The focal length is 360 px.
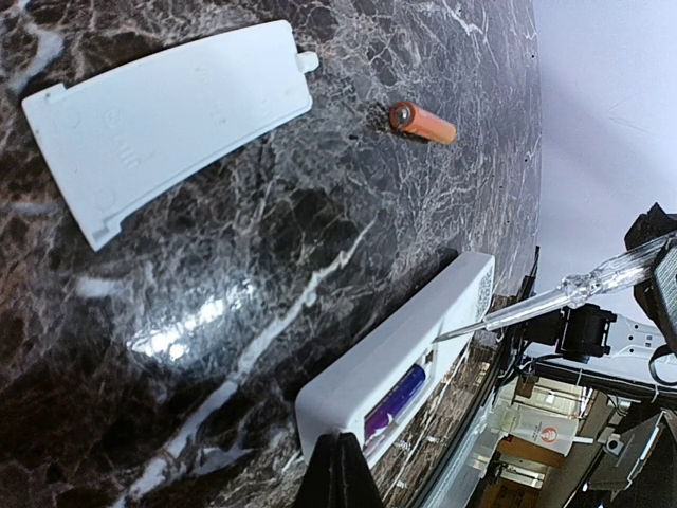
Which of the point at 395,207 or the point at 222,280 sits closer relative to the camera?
the point at 222,280

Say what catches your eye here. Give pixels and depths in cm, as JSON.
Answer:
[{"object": "white battery cover", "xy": [159, 116], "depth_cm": 5.7}, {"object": "purple battery", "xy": [397, 400], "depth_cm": 11.3}, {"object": "white remote control", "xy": [407, 365], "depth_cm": 11.2}, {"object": "orange battery", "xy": [421, 121], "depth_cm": 11.9}]

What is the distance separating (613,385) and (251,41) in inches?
35.75

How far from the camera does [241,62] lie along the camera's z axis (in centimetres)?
6.8

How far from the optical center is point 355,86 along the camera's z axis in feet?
0.333

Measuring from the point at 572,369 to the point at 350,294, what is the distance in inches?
32.36

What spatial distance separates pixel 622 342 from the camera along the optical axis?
38.6cm

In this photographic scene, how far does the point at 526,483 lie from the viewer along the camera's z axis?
143.65 inches

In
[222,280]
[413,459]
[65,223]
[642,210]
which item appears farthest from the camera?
[642,210]

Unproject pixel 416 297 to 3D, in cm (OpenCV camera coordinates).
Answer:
(3.6, 1.7, 14.7)

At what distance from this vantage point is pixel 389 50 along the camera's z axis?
0.373 ft

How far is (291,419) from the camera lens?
0.103 m

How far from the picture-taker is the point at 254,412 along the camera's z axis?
90 mm

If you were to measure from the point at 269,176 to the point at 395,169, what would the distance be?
60mm

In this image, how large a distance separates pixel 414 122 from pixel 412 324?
72 millimetres

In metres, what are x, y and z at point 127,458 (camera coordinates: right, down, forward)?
(-0.043, 0.043, 0.060)

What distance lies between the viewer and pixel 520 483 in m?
3.711

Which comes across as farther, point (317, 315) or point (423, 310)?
point (423, 310)
